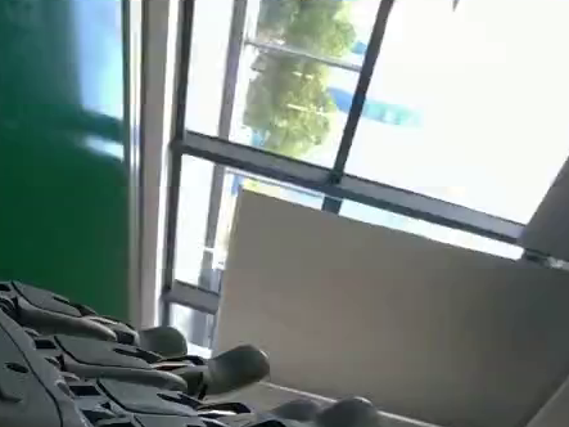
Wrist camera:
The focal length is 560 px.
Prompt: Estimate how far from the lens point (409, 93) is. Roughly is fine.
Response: 319 cm

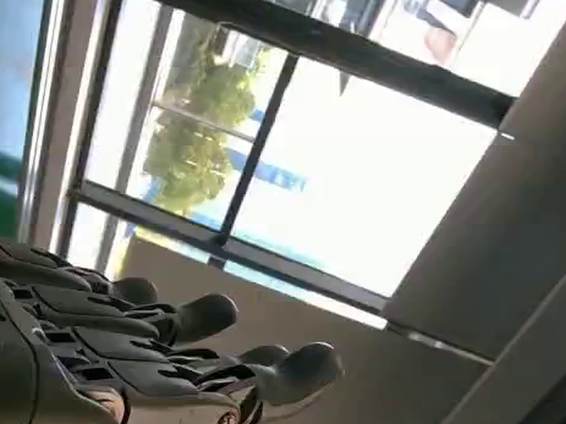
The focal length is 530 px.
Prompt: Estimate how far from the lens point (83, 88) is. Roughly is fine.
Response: 285 cm

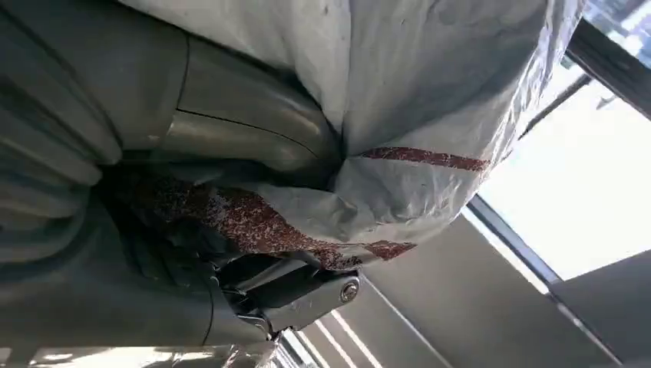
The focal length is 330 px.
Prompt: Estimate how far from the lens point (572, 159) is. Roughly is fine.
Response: 257 cm

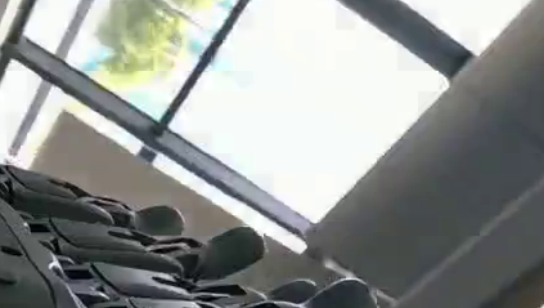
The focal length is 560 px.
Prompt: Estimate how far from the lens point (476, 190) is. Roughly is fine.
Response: 334 cm

